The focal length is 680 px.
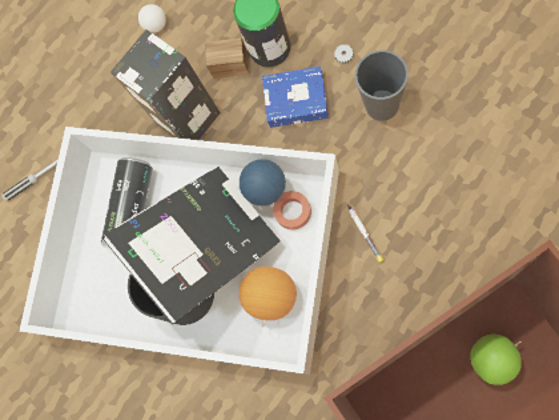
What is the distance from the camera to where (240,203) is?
3.165ft

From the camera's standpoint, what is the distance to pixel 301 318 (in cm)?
96.6

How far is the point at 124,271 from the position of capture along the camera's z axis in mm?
1025

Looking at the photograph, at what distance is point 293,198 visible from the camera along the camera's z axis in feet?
3.25

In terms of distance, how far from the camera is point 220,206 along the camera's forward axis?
947 mm

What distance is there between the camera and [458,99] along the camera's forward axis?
101.3 centimetres

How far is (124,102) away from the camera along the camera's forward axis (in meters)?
1.10

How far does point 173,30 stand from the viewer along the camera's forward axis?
1.12 metres

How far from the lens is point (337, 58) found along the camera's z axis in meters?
1.05
